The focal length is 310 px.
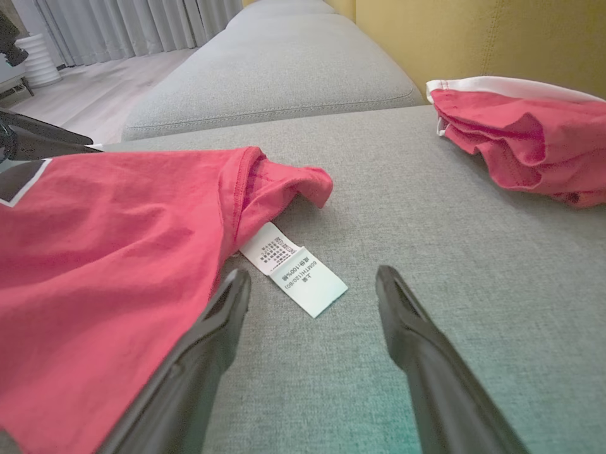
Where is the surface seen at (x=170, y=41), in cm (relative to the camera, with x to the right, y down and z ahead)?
(-131.4, -184.6, 322.8)

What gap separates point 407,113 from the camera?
1.165 ft

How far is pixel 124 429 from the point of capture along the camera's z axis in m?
0.06

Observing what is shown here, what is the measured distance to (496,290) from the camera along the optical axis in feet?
0.49

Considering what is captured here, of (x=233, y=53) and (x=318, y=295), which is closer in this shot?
(x=318, y=295)

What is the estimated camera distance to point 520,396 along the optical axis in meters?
0.12

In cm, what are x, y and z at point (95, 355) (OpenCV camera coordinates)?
(-8.9, 5.5, 13.0)

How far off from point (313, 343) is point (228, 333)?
6.4cm

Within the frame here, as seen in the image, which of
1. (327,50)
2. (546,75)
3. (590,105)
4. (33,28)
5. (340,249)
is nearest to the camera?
(340,249)

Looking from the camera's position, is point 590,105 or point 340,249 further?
point 590,105

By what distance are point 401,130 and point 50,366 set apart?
314mm

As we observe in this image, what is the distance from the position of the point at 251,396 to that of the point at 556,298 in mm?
151

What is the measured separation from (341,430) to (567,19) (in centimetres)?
59.4

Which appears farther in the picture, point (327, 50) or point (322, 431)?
point (327, 50)

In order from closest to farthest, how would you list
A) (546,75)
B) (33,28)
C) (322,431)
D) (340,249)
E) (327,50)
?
(322,431) → (340,249) → (546,75) → (327,50) → (33,28)

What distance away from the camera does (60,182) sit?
183 millimetres

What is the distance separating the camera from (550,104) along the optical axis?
8.67 inches

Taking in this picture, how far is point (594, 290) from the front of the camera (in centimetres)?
14.7

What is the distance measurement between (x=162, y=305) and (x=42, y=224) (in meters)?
0.09

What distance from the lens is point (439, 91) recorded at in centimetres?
27.3

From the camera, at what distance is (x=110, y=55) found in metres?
3.26

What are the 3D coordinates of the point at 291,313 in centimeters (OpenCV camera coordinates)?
(-0.6, 4.3, 15.1)

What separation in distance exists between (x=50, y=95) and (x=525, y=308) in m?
3.15
